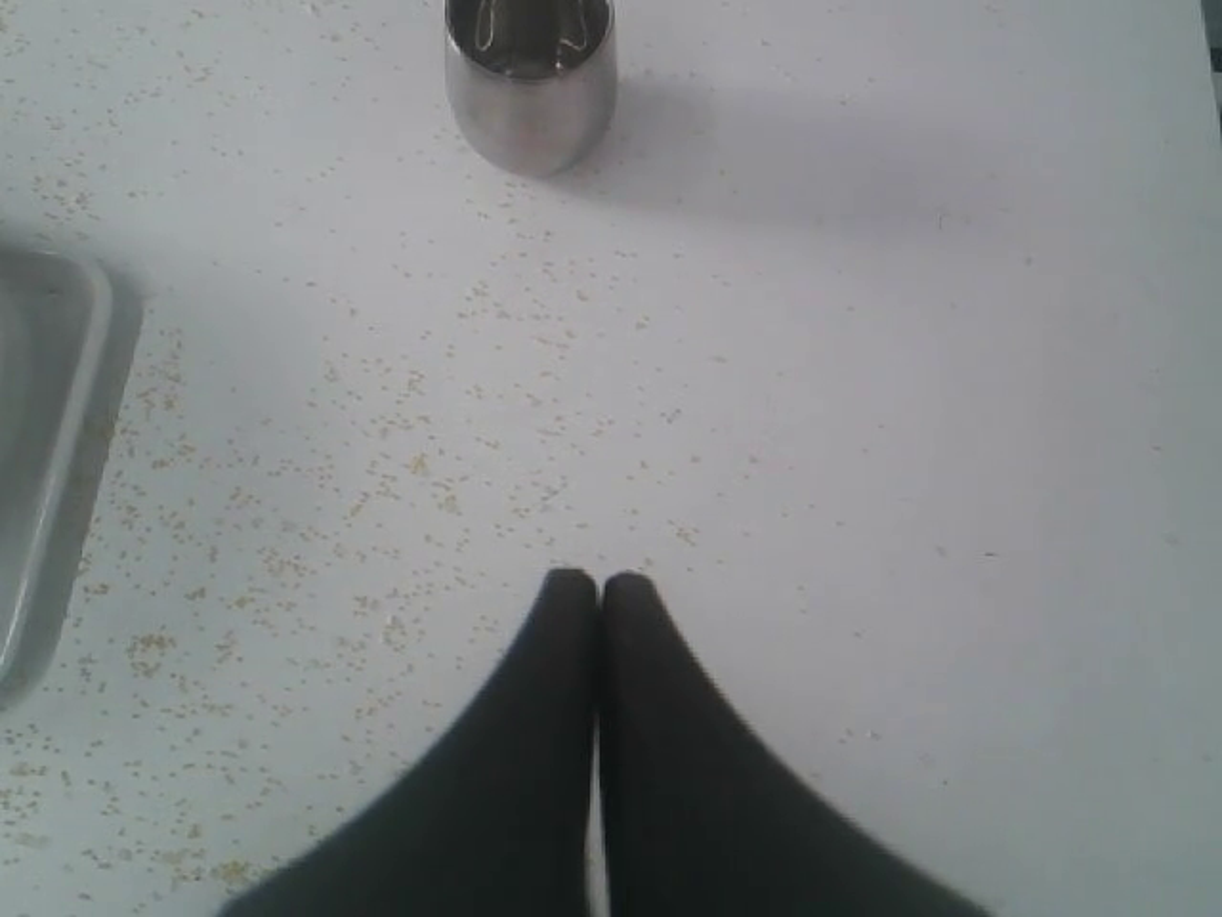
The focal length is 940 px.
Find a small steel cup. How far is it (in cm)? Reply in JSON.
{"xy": [527, 62], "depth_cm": 43.2}
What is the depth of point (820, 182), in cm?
47.2
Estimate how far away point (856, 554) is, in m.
0.408
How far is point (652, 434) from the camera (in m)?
0.424
